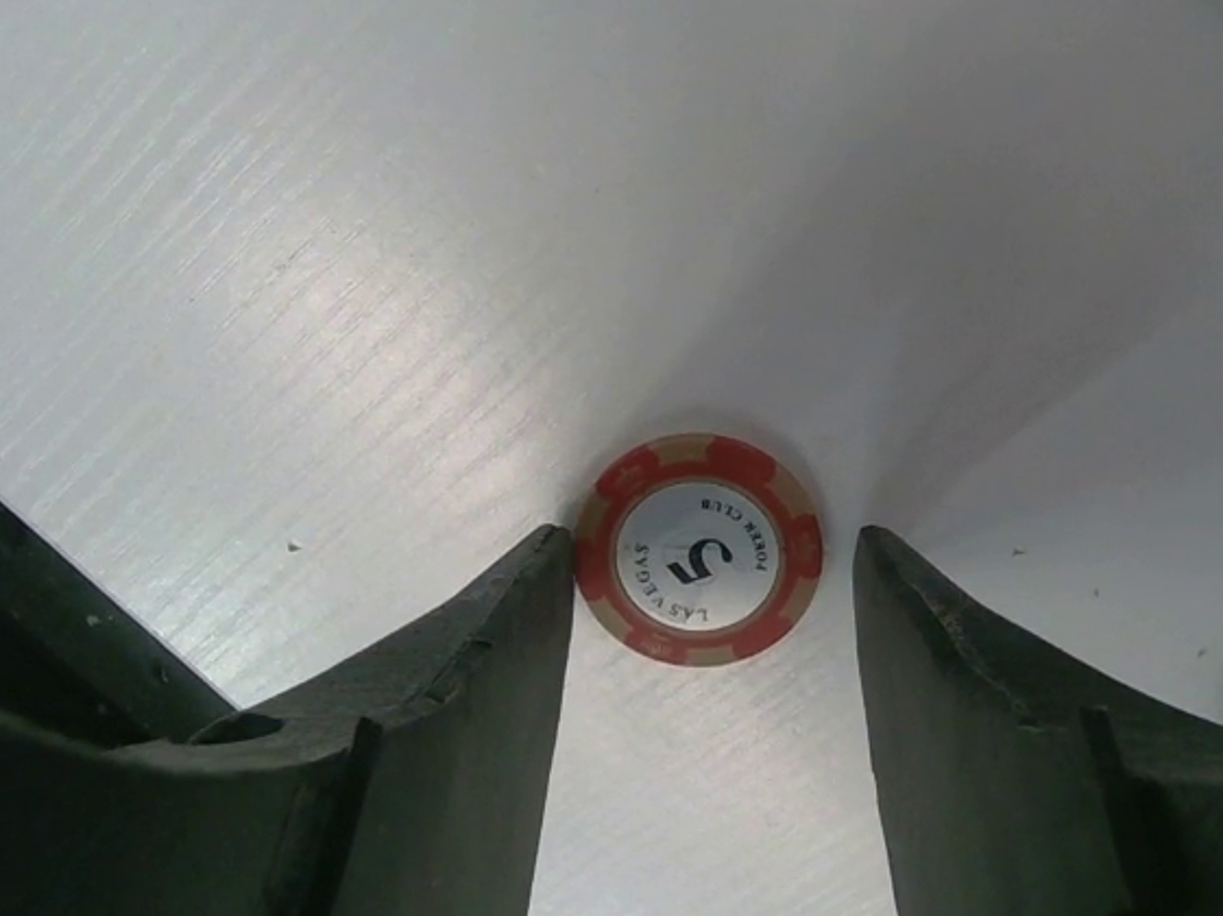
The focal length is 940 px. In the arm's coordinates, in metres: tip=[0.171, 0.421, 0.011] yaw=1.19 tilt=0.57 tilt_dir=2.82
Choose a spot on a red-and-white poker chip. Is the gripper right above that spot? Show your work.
Red-and-white poker chip: at (698, 544)
Going straight down, the gripper lands at: (713, 536)
Gap right in the picture ≈ -0.003 m
Gap up in the picture ≈ -0.001 m
Picture right, in the arm's axes = (cos(yaw), sin(yaw)) = (cos(1.19), sin(1.19)) = (0.372, 0.928)
Picture up, in the arm's axes = (-sin(yaw), cos(yaw)) = (-0.928, 0.372)
Move = gap right * picture right + gap up * picture up = -0.003 * (0.372, 0.928) + (-0.001) * (-0.928, 0.372) = (0.000, -0.003) m
Goal = tip + move = (0.171, 0.421) + (0.000, -0.003) = (0.171, 0.418) m
Length of the move = sqrt(0.000^2 + (-0.003)^2) = 0.003 m
Lined up (within 0.02 m)? 0.003 < 0.02, so yes
